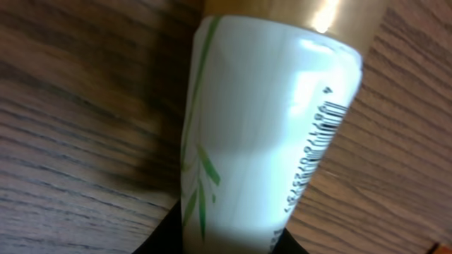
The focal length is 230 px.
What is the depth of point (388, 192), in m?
0.167
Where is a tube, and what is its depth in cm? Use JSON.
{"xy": [280, 49], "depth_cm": 5.1}
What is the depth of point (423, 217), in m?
0.193
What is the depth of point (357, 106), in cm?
13.4
